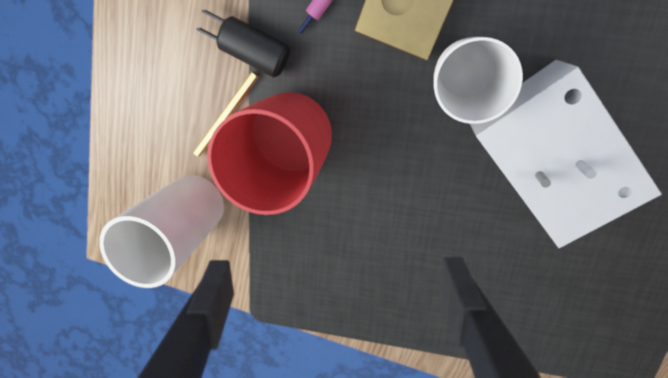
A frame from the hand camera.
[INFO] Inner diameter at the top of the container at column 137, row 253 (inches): 1.9 in
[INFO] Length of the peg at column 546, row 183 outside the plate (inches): 0.6 in
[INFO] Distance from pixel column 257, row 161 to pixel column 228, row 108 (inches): 1.8 in
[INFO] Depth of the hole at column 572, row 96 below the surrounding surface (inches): 0.6 in
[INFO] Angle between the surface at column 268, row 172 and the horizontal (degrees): 87°
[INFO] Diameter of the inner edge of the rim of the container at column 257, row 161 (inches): 2.4 in
